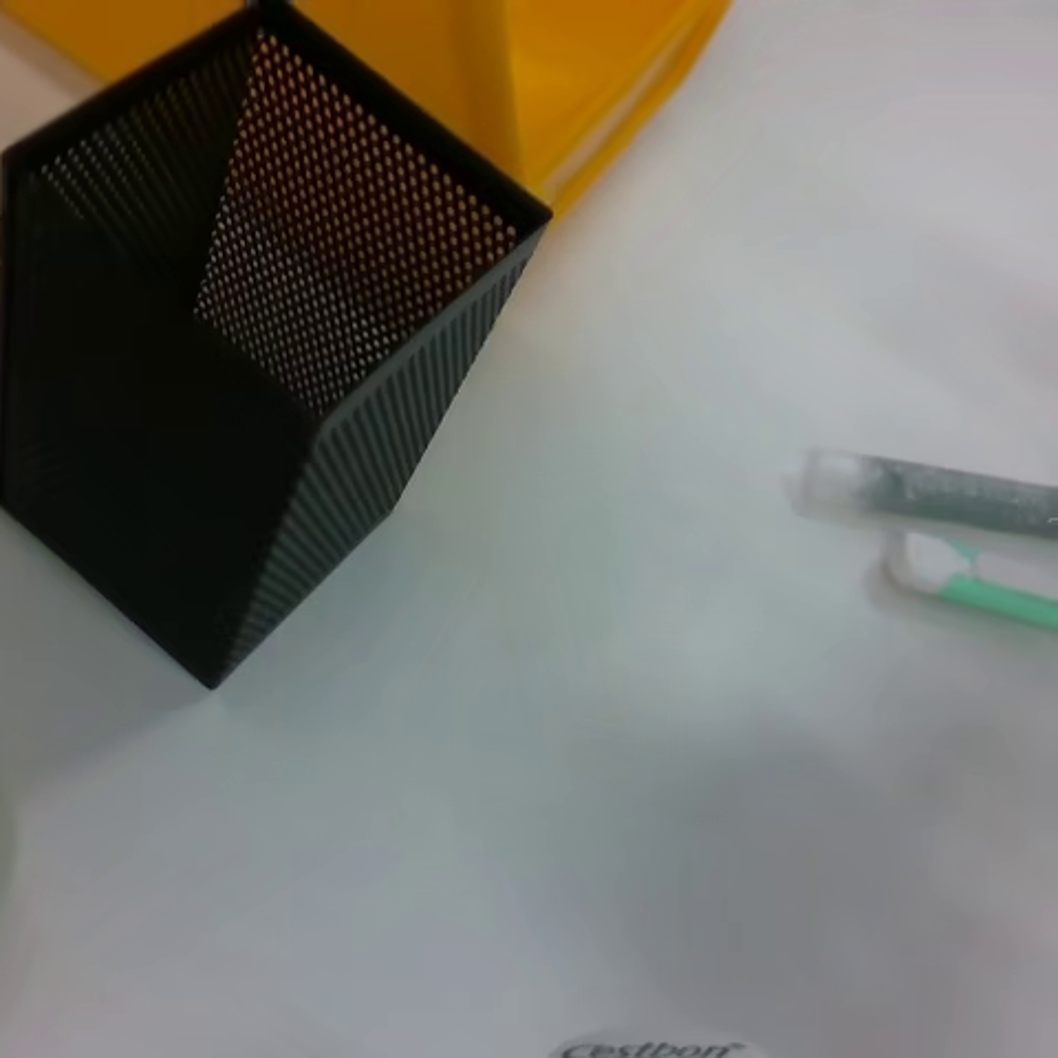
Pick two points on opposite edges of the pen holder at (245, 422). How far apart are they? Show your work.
Actual span ~ 12.7 cm
Edge pixels: (26, 527), (403, 98)
Apparent span = sqrt((403 - 26)**2 + (527 - 98)**2) = 571 px
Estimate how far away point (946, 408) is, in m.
0.408
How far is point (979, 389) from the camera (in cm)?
41.6
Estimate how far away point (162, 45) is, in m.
0.360
